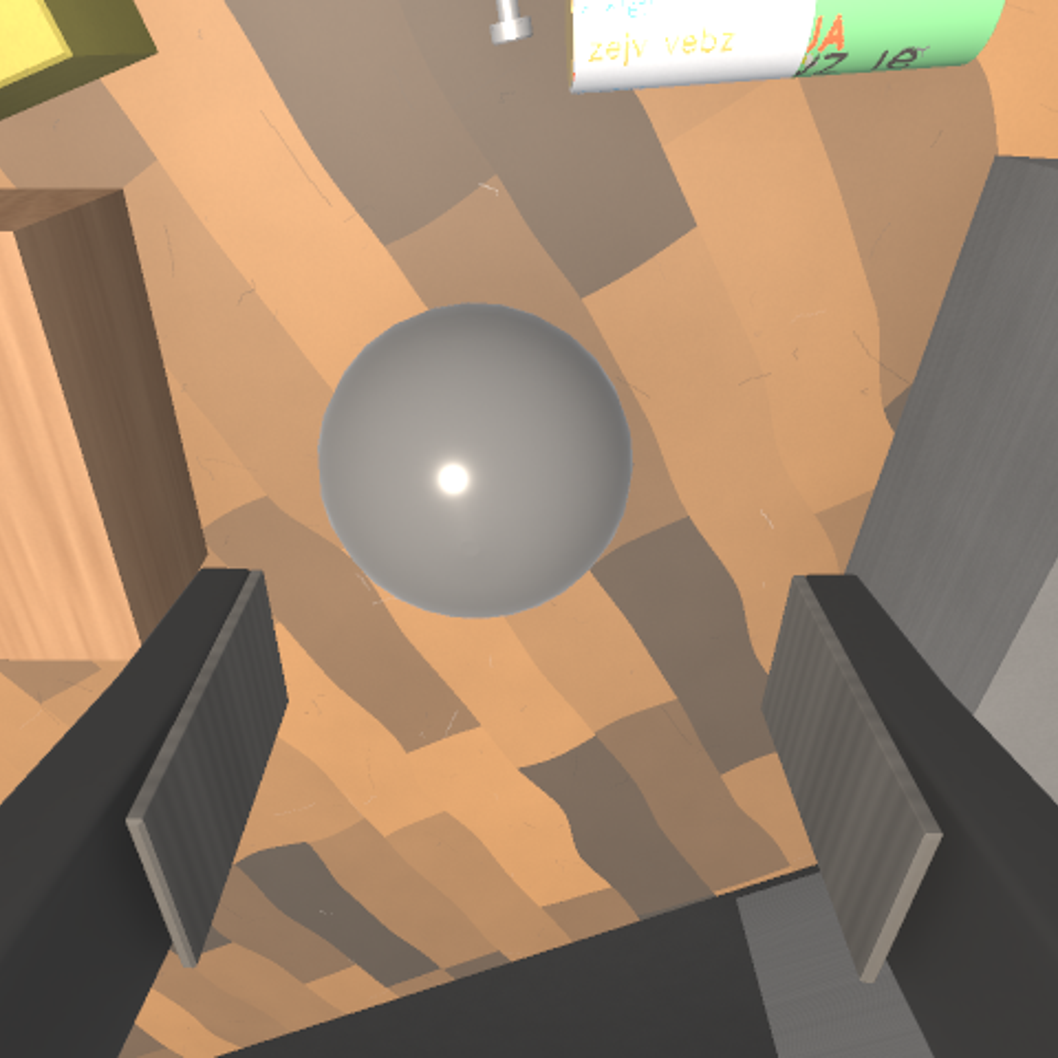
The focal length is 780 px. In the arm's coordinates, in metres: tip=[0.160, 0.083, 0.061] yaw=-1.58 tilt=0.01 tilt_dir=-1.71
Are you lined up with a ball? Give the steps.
Ball: pixel (474, 461)
Where the gripper would land: (520, 511)
Offset right in the image ≈ -0.008 m
Offset up in the image ≈ 0.009 m
Image right, in the arm's axes = (cos(yaw), sin(yaw)) = (cos(-1.58), sin(-1.58)) = (-0.009, -1.000)
Image up, in the arm's axes = (-sin(yaw), cos(yaw)) = (1.000, -0.009)
Move = offset right × image right + offset up × image up = -0.008 × (-0.009, -1.000) + 0.009 × (1.000, -0.009) = (0.009, 0.008) m
Target = tip + move = (0.160, 0.083) + (0.009, 0.008) = (0.169, 0.091) m
Length of the move = √(0.009² + 0.008²) = 0.012 m
Lined up (within 0.02 m)? 0.012 < 0.02, so yes
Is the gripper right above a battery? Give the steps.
Battery: pixel (765, 38)
Where the gripper would land: (520, 511)
Offset right in the image ≈ 0.040 m
Offset up in the image ≈ 0.067 m
Image right, in the arm's axes = (cos(yaw), sin(yaw)) = (cos(-1.58), sin(-1.58)) = (-0.009, -1.000)
Image up, in the arm's axes = (-sin(yaw), cos(yaw)) = (1.000, -0.009)
Move = offset right × image right + offset up × image up = 0.040 × (-0.009, -1.000) + 0.067 × (1.000, -0.009) = (0.067, -0.041) m
Target = tip + move = (0.160, 0.083) + (0.067, -0.041) = (0.227, 0.042) m
Length of the move = √(0.067² + (-0.041)²) = 0.079 m
Lined up (within 0.02 m)? 0.079 ≥ 0.02, so no
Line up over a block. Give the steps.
Block: pixel (27, 408)
Where the gripper would land: (520, 511)
Offset right in the image ≈ -0.090 m
Offset up in the image ≈ 0.011 m
Image right, in the arm's axes = (cos(yaw), sin(yaw)) = (cos(-1.58), sin(-1.58)) = (-0.009, -1.000)
Image up, in the arm's axes = (-sin(yaw), cos(yaw)) = (1.000, -0.009)
Move = offset right × image right + offset up × image up = -0.090 × (-0.009, -1.000) + 0.011 × (1.000, -0.009) = (0.012, 0.090) m
Target = tip + move = (0.160, 0.083) + (0.012, 0.090) = (0.172, 0.173) m
Length of the move = √(0.012² + 0.090²) = 0.091 m
Lined up before moving (within 0.02 m)? 0.091 ≥ 0.02, so no
